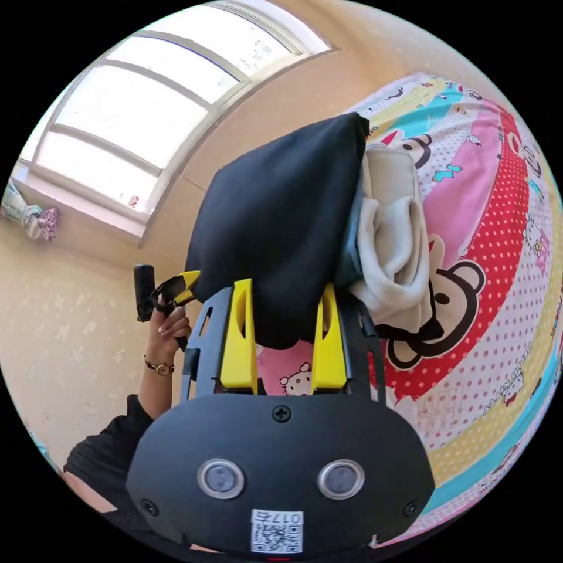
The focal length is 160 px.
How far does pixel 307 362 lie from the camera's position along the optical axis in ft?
0.745

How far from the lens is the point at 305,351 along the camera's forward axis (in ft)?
0.772

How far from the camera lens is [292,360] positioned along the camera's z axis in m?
0.245

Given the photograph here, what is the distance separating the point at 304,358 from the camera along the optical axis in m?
0.232

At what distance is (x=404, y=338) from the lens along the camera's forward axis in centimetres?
15.8
